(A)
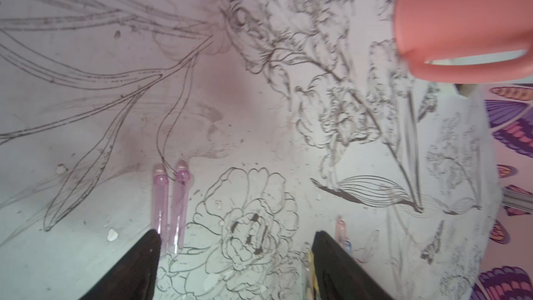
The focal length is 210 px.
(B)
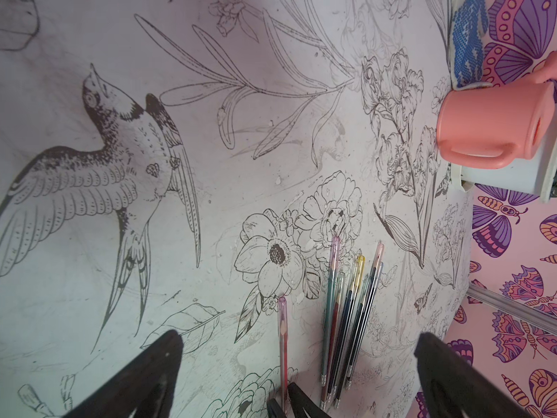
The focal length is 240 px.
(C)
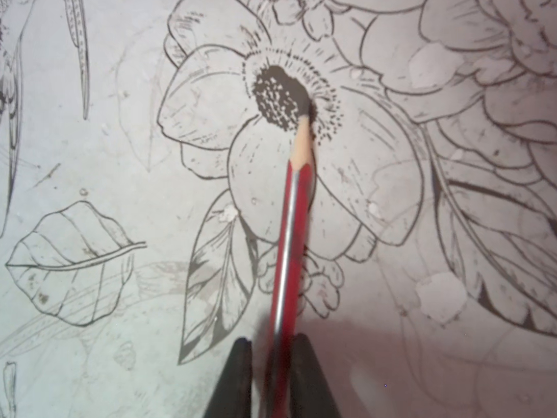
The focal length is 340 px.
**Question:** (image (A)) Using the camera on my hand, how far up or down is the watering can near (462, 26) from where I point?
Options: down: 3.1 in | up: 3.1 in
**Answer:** up: 3.1 in

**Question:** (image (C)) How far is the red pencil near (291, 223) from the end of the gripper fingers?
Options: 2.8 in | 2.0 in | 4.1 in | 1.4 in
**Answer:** 1.4 in

